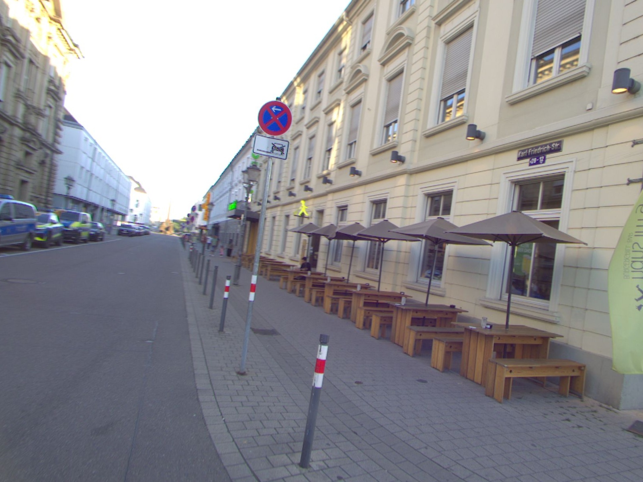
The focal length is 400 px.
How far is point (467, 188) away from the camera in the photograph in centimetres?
860

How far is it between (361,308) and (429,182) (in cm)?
364

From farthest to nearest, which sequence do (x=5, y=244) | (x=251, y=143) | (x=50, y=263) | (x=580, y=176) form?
(x=5, y=244) → (x=50, y=263) → (x=580, y=176) → (x=251, y=143)

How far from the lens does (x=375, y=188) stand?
1260cm

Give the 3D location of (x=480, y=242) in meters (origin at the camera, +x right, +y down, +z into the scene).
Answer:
(2.94, 0.02, 7.17)

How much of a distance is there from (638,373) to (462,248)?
452 cm

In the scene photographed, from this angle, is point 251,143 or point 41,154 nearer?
point 251,143

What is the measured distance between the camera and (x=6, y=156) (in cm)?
2994

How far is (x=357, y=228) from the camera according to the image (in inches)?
439

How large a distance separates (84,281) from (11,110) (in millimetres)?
27152

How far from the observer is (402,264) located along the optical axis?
10.7 metres

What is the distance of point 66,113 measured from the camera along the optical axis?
4929 cm

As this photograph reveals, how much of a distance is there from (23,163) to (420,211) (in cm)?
3560

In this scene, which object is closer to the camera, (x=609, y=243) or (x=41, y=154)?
(x=609, y=243)

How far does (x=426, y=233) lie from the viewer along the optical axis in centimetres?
691

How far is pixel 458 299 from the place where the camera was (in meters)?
8.36

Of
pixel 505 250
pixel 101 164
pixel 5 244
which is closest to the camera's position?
pixel 505 250

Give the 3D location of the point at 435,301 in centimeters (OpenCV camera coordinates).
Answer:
(268, 136, 914)

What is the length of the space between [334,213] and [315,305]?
16.8 ft

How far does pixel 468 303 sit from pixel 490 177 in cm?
252

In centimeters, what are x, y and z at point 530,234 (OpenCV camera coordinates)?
(268, -9, 492)

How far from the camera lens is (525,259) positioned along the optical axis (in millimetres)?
7127

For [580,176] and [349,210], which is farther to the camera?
[349,210]
